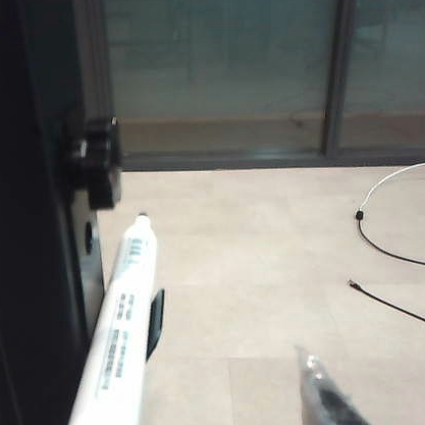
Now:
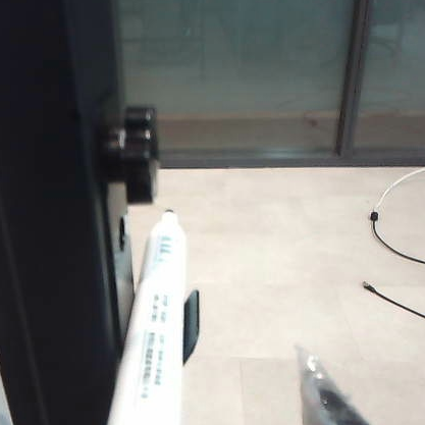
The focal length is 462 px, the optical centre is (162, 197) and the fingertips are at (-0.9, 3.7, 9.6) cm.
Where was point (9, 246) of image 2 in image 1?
out of view
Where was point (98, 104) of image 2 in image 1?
[59, 119]
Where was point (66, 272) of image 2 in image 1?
[34, 274]
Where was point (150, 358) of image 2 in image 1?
[113, 353]
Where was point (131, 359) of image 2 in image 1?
[97, 353]
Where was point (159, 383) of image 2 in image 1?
[120, 376]
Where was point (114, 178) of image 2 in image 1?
[77, 186]
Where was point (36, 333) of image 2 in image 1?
[7, 332]
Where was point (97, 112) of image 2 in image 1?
[57, 126]
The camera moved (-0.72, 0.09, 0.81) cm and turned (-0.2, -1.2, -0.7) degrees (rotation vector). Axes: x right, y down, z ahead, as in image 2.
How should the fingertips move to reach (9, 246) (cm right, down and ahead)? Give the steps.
Match in image 1: out of view, so can't triangulate
Depth ≈ 10.1 cm
Right of the camera = (x - centre x) × depth / focal length = (9 - 162) × 10.1 / 462 = -3.3 cm
Down from the camera = (y - centre y) × depth / focal length = (246 - 197) × 10.1 / 462 = 1.1 cm
From the fingertips = (right, down, depth) - fingertips = (-3.3, 1.1, 10.1) - (-0.9, 3.7, 9.6) = (-2.4, -2.6, 0.5) cm
If I closed now, would that point be between the fingertips? no
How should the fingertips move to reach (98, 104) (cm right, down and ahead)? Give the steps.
Match in image 1: (59, 119)
Lens distortion: small
Without the rotation = (59, 119) rotated by (0.2, 1.2, 0.7) degrees = (70, 116)
Shift in x = 70 - 98 = -28 px
Pixels from centre = 70 - 162 = -92 px
Depth = (focal length × move right - pixels from centre × move ahead) / shift = (462 × (-0.72) - (-92) × 0.81) / (-28) = (-332.64 - (-74.52)) / (-28) = -258.12 / (-28) = 9.2 cm
Right of the camera = (x - centre x) × depth / focal length = (98 - 162) × 9.2 / 462 = -1.3 cm
Down from the camera = (y - centre y) × depth / focal length = (104 - 197) × 9.2 / 462 = -1.9 cm
From the fingertips = (right, down, depth) - fingertips = (-1.3, -1.9, 9.2) - (-0.9, 3.7, 9.6) = (-0.4, -5.6, -0.4) cm
If I closed now, would that point be between the fingertips? no
